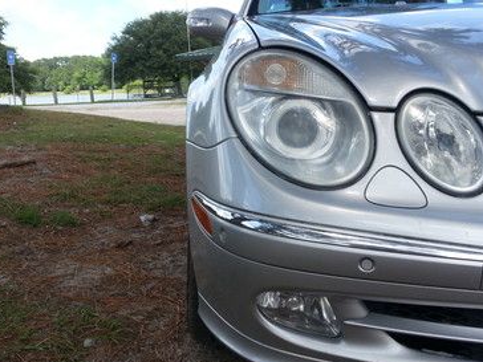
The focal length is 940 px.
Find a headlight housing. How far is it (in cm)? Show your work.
Position in the image: (300, 118)
Edge pixels: (236, 65), (362, 171)
Apparent size = √((362 − 236)² + (171 − 65)²) = 165 px
Actual size ≈ 29.0 cm
Depth = focal length × actual size ÷ apparent size = 940 × 29.0 ÷ 165 = 165.2 cm
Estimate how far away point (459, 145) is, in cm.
162.0
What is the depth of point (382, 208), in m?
1.577
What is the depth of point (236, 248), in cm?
162.0
